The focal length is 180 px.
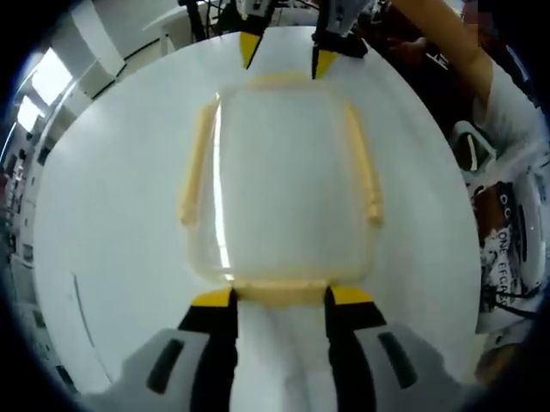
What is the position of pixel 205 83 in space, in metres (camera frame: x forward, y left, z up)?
(0.180, 0.093, 0.156)

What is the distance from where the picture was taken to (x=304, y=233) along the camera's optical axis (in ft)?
0.42

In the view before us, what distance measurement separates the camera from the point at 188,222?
0.13 meters

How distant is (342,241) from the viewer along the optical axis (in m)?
0.12

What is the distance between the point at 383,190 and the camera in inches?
5.33

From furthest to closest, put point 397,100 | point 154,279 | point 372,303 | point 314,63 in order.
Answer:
point 397,100 → point 314,63 → point 154,279 → point 372,303

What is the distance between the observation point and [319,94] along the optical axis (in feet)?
0.55

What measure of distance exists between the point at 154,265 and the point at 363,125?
23.5 cm

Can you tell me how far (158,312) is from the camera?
0.11 m

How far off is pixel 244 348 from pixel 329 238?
108mm

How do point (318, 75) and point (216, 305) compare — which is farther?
point (318, 75)

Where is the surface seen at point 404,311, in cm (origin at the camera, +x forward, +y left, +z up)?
(10.7, -10.7, -9.0)

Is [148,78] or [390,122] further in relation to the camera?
[148,78]

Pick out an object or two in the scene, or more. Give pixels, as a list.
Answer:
- clear storage box (279, 180)
- white round table (103, 215)

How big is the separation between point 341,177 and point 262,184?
0.06 m

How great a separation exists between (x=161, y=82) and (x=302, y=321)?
355 mm

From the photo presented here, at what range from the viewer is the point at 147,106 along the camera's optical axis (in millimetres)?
178

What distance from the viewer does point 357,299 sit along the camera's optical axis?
0.264ft
